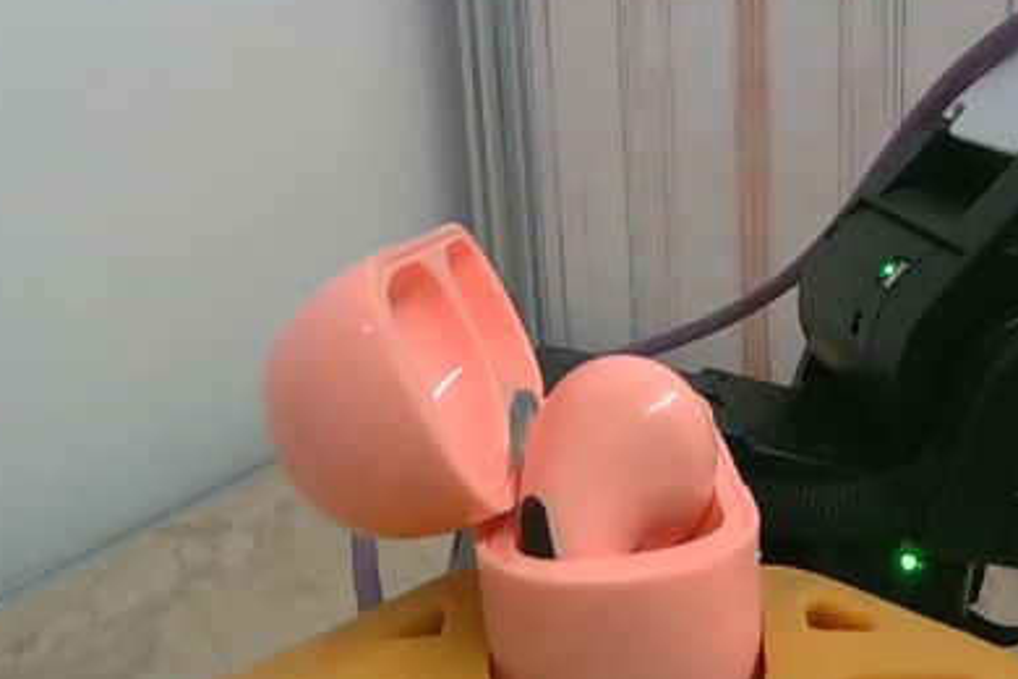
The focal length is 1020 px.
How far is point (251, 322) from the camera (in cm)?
80.8
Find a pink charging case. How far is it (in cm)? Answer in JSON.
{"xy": [625, 659], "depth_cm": 6.8}
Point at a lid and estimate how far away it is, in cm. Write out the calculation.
Location: (395, 374)
Opposite edges: (350, 269), (459, 529)
Size in pixels = √((459 − 350)² + (529 − 269)²) = 282 px
Actual size ≈ 2.1 cm
Distance from the camera = focal length × actual size ÷ size in pixels = 1020 × 2.1 ÷ 282 = 7.6 cm
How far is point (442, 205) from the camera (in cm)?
98.7
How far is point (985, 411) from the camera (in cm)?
20.4
